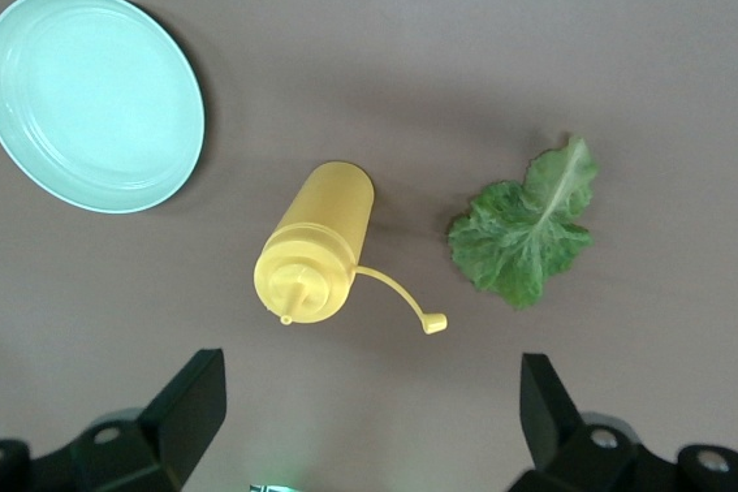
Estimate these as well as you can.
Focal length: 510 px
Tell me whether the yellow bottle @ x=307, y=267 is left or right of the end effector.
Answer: left
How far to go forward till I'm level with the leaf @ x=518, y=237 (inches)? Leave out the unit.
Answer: 11.5
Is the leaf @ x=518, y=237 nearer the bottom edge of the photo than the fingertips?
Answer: no
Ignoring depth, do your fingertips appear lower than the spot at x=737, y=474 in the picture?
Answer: no
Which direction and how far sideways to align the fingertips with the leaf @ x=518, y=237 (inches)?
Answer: right by 4.4
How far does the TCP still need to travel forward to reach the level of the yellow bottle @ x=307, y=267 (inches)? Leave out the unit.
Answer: 5.8
